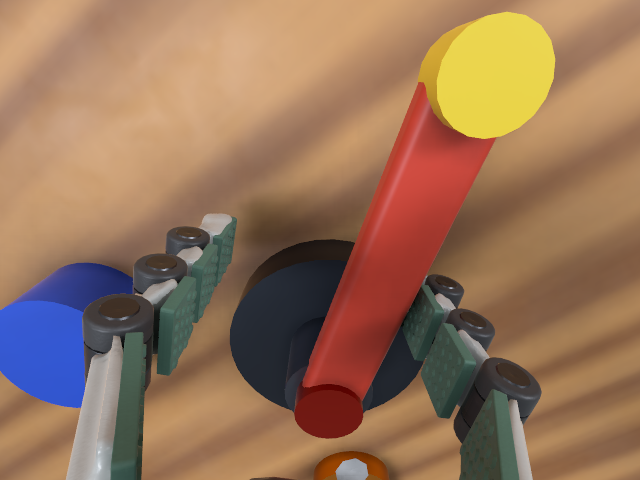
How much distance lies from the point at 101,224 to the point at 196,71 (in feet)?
0.296

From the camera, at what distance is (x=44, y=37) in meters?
0.145

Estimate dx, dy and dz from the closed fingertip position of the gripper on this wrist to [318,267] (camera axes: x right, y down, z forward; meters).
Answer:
(0.002, -0.001, 0.013)

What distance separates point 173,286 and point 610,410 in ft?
0.903

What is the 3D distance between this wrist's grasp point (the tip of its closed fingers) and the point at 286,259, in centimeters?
2.5

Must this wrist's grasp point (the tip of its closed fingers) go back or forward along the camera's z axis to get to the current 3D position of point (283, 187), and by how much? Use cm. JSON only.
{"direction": "forward", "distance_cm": 2.0}

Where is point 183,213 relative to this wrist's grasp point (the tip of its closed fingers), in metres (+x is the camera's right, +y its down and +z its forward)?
(-0.064, -0.026, 0.027)

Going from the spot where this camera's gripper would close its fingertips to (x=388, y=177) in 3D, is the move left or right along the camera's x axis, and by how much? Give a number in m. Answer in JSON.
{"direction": "right", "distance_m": 0.024}

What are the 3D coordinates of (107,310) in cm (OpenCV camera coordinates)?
(-4.9, 1.6, 8.3)

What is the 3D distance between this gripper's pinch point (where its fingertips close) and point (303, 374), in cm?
4.3

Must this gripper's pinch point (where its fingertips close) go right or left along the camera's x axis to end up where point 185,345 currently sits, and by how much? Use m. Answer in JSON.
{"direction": "left", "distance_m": 0.037}

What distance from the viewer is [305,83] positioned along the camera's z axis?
0.493 ft

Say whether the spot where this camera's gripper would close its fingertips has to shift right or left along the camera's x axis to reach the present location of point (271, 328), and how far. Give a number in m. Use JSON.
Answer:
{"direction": "left", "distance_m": 0.021}

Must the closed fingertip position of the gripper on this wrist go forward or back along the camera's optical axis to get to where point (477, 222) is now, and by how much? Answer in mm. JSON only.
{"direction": "forward", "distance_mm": 26}

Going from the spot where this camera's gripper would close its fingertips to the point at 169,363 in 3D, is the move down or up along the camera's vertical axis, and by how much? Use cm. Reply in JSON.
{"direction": "down", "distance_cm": 2.0}

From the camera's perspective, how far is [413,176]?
0.106 metres

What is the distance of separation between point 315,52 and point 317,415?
14.7 centimetres

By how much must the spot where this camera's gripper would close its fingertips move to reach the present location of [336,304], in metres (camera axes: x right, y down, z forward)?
(0.009, 0.010, -0.020)

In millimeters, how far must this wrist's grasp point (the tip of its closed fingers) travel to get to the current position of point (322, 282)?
18

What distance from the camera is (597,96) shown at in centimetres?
15.0
